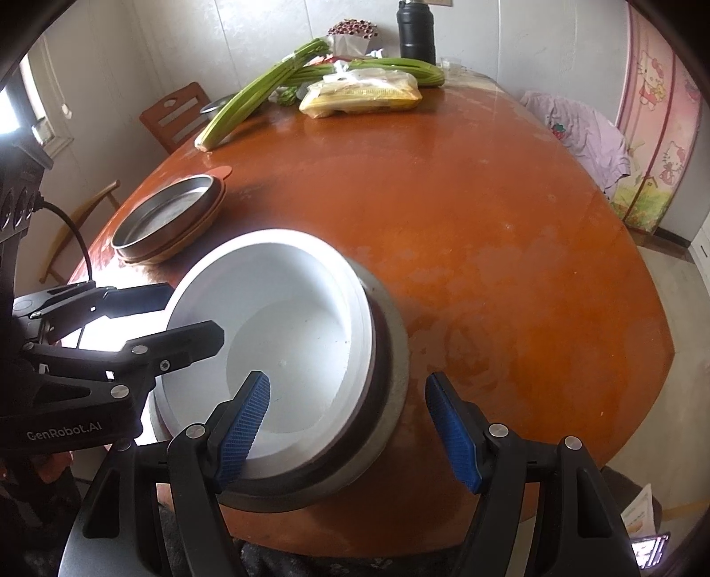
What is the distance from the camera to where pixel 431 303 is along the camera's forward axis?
17.8 cm

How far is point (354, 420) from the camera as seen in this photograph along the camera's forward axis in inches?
3.91

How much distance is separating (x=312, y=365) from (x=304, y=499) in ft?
0.230

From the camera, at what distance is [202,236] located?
0.845 feet

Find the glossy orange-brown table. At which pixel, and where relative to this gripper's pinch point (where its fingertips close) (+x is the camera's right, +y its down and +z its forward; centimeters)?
[510,248], offset (13.2, -8.3, 6.8)

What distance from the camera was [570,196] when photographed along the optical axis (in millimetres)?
230

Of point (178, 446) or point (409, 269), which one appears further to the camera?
point (409, 269)

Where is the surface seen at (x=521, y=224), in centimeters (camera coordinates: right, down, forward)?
(15.9, -7.4, 21.1)

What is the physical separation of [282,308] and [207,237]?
166 mm

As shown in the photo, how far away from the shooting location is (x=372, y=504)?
116mm

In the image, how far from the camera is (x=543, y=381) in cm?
13.6

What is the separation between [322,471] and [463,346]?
11.2cm

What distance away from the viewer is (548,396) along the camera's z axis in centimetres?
13.1

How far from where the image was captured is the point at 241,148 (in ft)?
1.268

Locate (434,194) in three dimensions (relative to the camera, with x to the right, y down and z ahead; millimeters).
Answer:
(82, -107, 244)

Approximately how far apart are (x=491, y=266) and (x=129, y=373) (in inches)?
9.09

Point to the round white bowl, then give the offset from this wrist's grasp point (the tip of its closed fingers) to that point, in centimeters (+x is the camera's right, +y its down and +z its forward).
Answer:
[284,337], offset (-3.9, -1.8, 2.3)

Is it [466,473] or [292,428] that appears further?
[292,428]

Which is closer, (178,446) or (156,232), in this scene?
(178,446)
